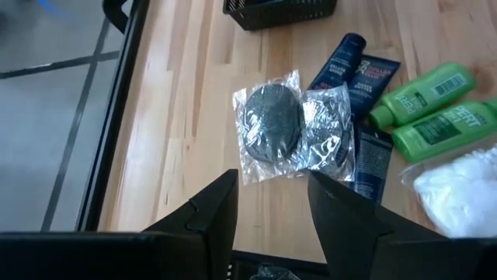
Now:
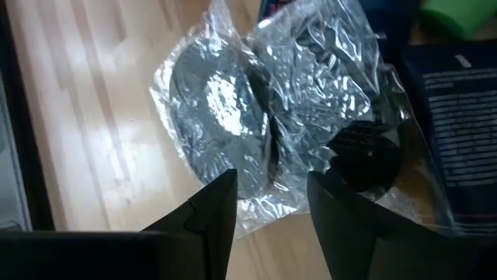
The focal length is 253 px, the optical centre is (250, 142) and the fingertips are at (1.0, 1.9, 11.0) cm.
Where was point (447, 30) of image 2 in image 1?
[375, 123]
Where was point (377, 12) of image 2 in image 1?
[355, 107]
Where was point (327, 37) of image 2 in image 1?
[335, 106]
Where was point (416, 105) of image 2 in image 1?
[355, 141]
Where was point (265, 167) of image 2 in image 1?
[288, 148]
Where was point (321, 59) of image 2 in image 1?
[330, 113]
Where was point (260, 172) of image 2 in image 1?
[285, 149]
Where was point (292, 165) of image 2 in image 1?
[301, 151]
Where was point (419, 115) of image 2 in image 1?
[355, 146]
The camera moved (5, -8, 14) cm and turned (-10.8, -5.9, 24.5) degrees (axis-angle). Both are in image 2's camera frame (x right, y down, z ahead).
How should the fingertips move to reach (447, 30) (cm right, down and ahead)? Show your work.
Match in image 1: (375, 123)
Lens distortion: small
Without the rotation = (375, 123) rotated by (10.8, 5.9, -24.5) degrees = (384, 10)
Parallax in x = 384 - 447 = -63 px
Pixels from centre = 384 - 250 = 134 px
Depth = (focal length · move right - pixels from centre · move ahead) / parallax = (253 · 5 - 134 · 14) / (-63) = (1265 - 1876) / (-63) = -611 / (-63) = 9.7 cm
Right of the camera = (x - centre x) · depth / focal length = (447 - 250) · 9.7 / 253 = 7.6 cm
Down from the camera = (y - centre y) · depth / focal length = (30 - 142) · 9.7 / 253 = -4.3 cm
Offset = (right, down, depth) - fingertips = (7.6, -4.3, 9.7) - (1.0, 1.9, 11.0) = (6.6, -6.2, -1.3) cm
Is that point where the fingertips would close? no
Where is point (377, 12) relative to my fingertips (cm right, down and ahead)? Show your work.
Match in image 1: (355, 107)
Lens distortion: small
Without the rotation = (355, 107) rotated by (10.8, 5.9, -24.5) degrees = (356, 3)
Parallax in x = 356 - 377 = -21 px
Pixels from centre = 356 - 250 = 106 px
Depth = (focal length · move right - pixels from centre · move ahead) / parallax = (253 · 5 - 106 · 14) / (-21) = (1265 - 1484) / (-21) = -219 / (-21) = 10.4 cm
Right of the camera = (x - centre x) · depth / focal length = (377 - 250) · 10.4 / 253 = 5.2 cm
Down from the camera = (y - centre y) · depth / focal length = (12 - 142) · 10.4 / 253 = -5.3 cm
Offset = (right, down, depth) - fingertips = (5.2, -5.3, 10.4) - (1.0, 1.9, 11.0) = (4.2, -7.2, -0.6) cm
Is that point where the fingertips would close? no
